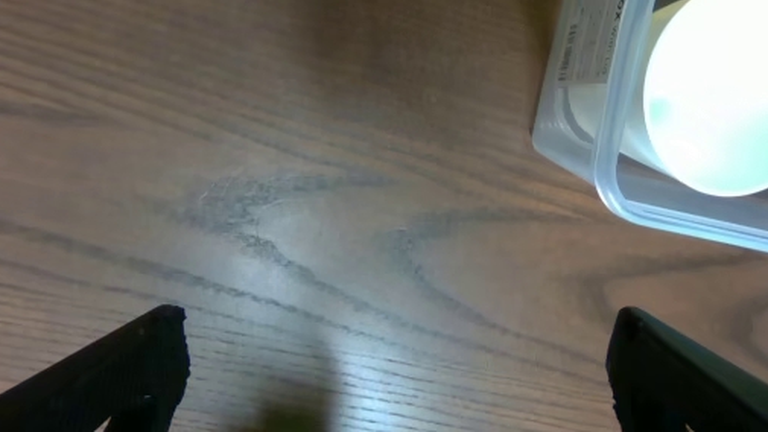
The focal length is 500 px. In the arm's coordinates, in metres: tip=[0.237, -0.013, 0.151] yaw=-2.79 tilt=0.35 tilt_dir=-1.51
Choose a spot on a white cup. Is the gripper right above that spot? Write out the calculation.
White cup: pixel (738, 92)
Going straight down, the gripper lands at: (357, 190)
Offset right in the image ≈ 0.140 m
Offset up in the image ≈ 0.050 m
Image right, in the arm's axes = (cos(yaw), sin(yaw)) = (cos(-2.79), sin(-2.79)) = (-0.939, -0.344)
Image up, in the arm's axes = (-sin(yaw), cos(yaw)) = (0.344, -0.939)
Move = offset right * image right + offset up * image up = 0.140 * (-0.939, -0.344) + 0.050 * (0.344, -0.939) = (-0.114, -0.095) m
Goal = tip + move = (0.237, -0.013) + (-0.114, -0.095) = (0.123, -0.108) m
Distance to move = sqrt((-0.114)^2 + (-0.095)^2) = 0.148 m
Lined up (within 0.02 m)? 0.148 >= 0.02, so no
